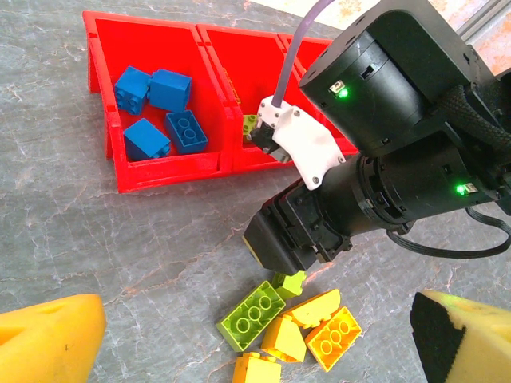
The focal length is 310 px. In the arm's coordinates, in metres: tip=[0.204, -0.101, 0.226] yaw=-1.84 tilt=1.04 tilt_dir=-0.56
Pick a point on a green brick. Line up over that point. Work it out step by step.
Green brick: pixel (247, 321)
Spot straight below the gripper: (147, 349)
Error right in the image ≈ 0.082 m
Error up in the image ≈ 0.025 m
Image right, in the arm's axes = (cos(yaw), sin(yaw)) = (cos(-1.84), sin(-1.84)) = (-0.266, -0.964)
Image up, in the arm's axes = (-sin(yaw), cos(yaw)) = (0.964, -0.266)
Move = error right · image right + error up · image up = 0.082 · (-0.266, -0.964) + 0.025 · (0.964, -0.266) = (0.002, -0.086) m
Target = tip + move = (0.204, -0.101) + (0.002, -0.086) = (0.206, -0.187) m
Distance to move = √(0.002² + (-0.086)²) = 0.086 m
Lined up before the move (within 0.02 m)? 0.086 ≥ 0.02, so no
